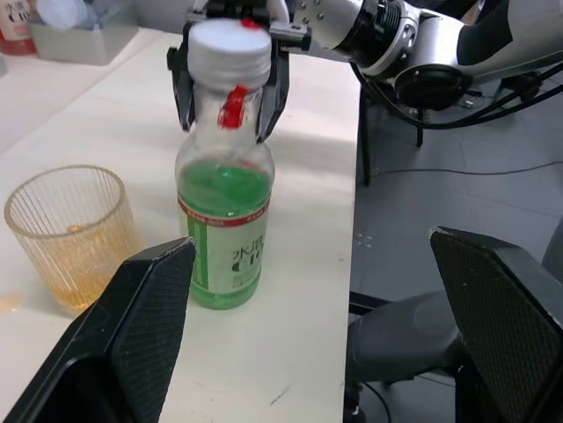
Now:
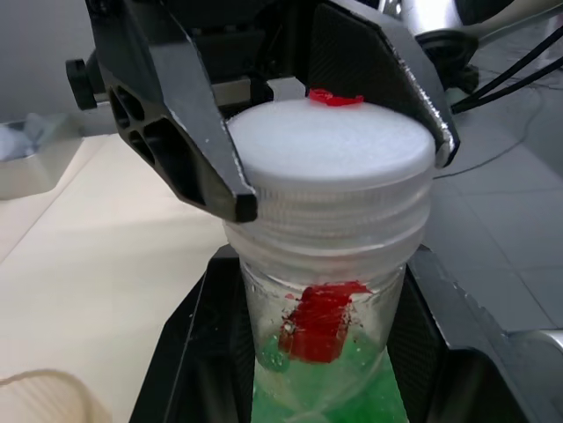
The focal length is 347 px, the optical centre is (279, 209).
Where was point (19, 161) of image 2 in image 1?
[86, 32]
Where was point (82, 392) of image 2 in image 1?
[118, 185]
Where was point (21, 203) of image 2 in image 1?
[79, 68]
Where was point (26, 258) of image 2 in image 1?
[78, 113]
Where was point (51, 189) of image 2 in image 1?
[106, 65]
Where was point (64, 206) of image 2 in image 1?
[114, 82]
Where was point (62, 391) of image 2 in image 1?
[106, 184]
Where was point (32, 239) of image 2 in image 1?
[84, 100]
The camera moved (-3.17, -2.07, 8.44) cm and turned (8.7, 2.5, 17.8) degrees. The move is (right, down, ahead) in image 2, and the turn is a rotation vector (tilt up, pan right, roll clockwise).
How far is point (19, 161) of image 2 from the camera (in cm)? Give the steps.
Same point in image 1: (86, 32)
Lens distortion: small
With the camera's turn undone = (86, 32) rotated by (-8.7, -2.5, -17.8) degrees = (40, 156)
Shift in x = 40 − 19 = 21 px
Pixels from centre = 40 − 279 = -239 px
Depth = (focal length × move right − pixels from centre × move ahead) / shift = (347 × (-3.17) − (-239) × 8.44) / 21 = (-1099.99 − (-2017.16)) / 21 = 917.17 / 21 = 43.7 cm
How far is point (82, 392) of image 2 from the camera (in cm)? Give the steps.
Same point in image 1: (118, 185)
Lens distortion: small
With the camera's turn undone = (118, 185) rotated by (-8.7, -2.5, -17.8) degrees = (106, 292)
Shift in y = 292 − 392 = -100 px
Pixels from centre = 292 − 209 = 83 px
Depth = (focal length × move down − pixels from centre × move ahead) / shift = (347 × (-2.07) − 83 × 8.44) / (-100) = (-718.29 − 700.52) / (-100) = -1418.81 / (-100) = 14.2 cm
